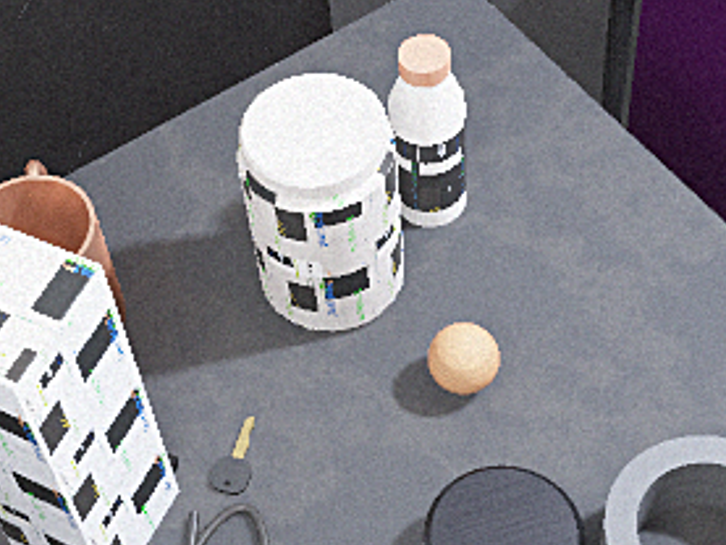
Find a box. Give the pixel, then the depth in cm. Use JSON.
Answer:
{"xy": [43, 402], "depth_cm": 69.2}

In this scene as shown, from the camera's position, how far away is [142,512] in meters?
0.845

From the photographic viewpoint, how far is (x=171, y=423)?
91.1 cm

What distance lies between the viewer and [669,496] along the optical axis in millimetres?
849

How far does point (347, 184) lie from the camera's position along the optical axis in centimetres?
83.1

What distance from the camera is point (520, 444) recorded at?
35.01 inches

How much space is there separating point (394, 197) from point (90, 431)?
9.20 inches

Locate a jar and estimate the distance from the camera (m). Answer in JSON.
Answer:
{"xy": [323, 200], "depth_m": 0.836}

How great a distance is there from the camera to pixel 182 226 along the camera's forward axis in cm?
99.6

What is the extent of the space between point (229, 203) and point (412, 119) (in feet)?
0.528

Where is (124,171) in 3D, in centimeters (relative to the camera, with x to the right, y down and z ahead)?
(-16.1, -6.8, 102.6)

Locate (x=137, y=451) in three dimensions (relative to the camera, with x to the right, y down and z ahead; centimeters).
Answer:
(-12.0, 9.6, 81.0)

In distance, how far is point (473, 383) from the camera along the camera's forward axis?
885 mm

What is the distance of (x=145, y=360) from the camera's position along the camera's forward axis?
0.938 m
